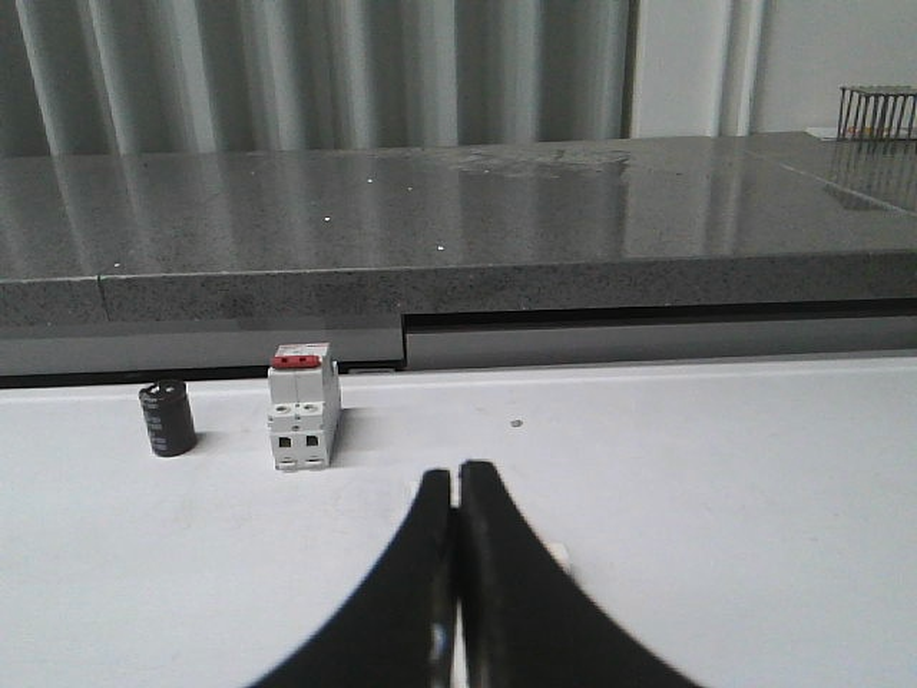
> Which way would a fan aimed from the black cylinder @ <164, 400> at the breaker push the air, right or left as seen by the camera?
right
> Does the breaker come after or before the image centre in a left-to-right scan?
before
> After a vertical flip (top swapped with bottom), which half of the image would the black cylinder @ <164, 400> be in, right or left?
left
